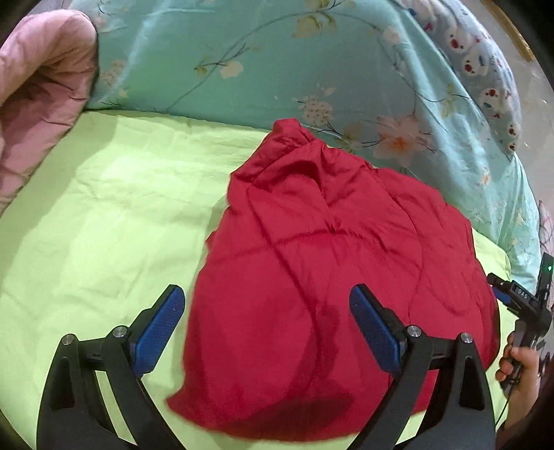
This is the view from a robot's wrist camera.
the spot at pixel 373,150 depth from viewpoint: 30 centimetres
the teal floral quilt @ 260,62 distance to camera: 22 centimetres
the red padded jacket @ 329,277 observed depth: 14 centimetres
